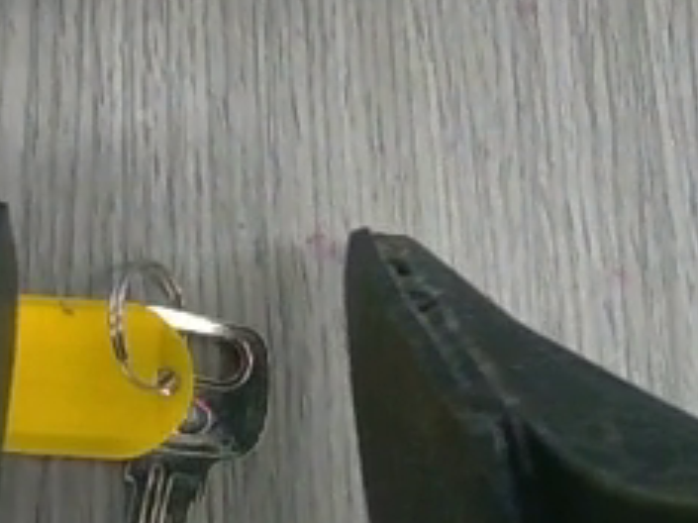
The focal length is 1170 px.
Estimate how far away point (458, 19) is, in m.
0.186
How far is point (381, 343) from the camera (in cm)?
12.1
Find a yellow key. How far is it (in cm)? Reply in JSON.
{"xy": [75, 405], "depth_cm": 16.3}
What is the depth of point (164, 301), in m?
0.173
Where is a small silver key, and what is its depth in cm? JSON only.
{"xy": [221, 429], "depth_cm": 16.9}
